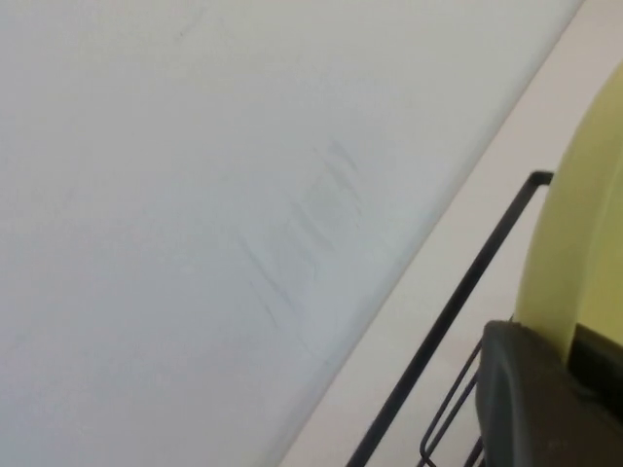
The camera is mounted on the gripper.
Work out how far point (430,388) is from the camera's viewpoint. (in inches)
18.7
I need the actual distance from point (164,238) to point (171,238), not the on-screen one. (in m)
0.006
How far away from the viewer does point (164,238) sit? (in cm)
40.8
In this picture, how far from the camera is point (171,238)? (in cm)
41.1
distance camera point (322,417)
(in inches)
20.6
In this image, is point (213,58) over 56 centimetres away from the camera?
No.
